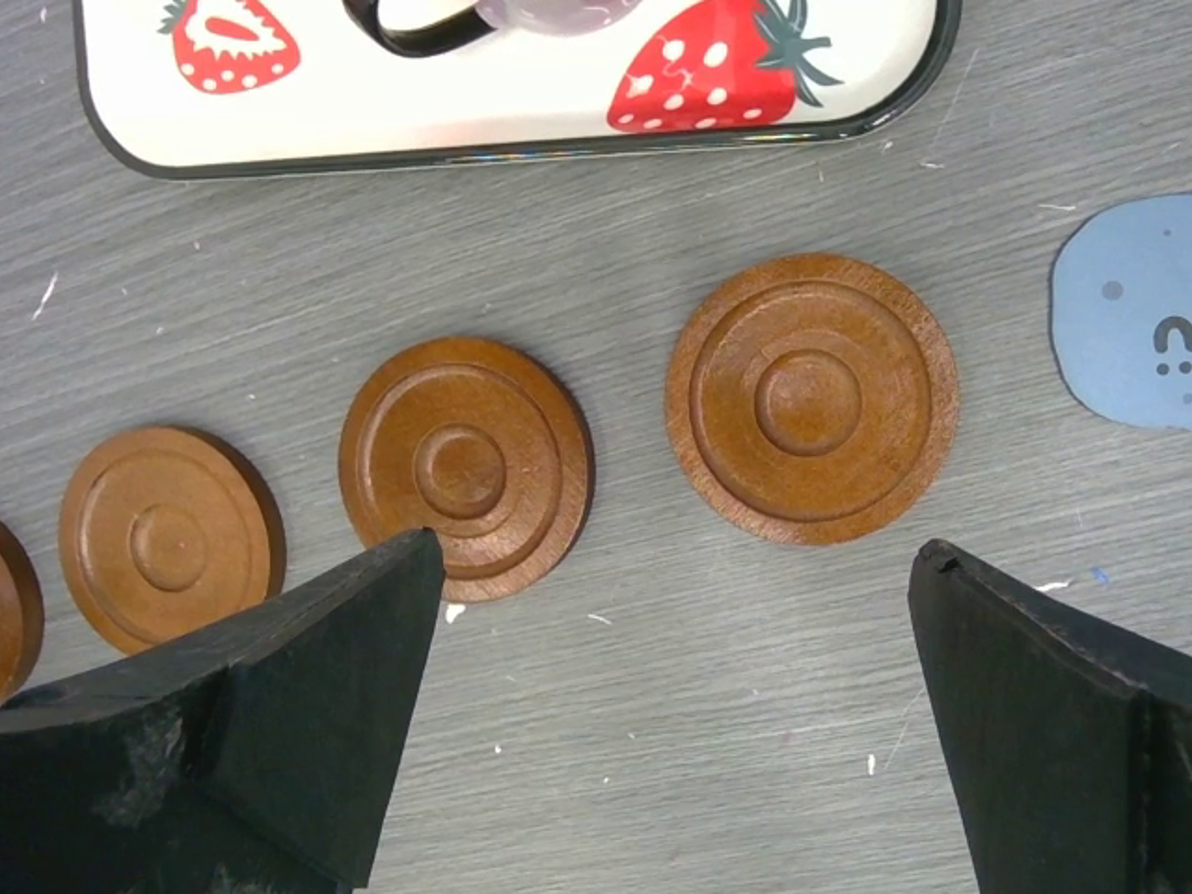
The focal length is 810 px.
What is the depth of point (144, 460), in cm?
35.6
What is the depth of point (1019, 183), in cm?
29.3
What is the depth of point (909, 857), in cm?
32.4
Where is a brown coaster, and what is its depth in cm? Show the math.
Location: (814, 380)
Endpoints: (667, 399), (958, 399)
Size in pixels = 958 − 667 = 291 px
Real size ≈ 10.8 cm
Depth = focal length × real size ÷ size in pixels = 810 × 10.8 ÷ 291 = 30.1 cm
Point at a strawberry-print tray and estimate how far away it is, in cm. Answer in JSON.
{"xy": [239, 88], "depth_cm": 33.7}
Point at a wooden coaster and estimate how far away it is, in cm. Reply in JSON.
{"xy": [172, 535], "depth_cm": 36.0}
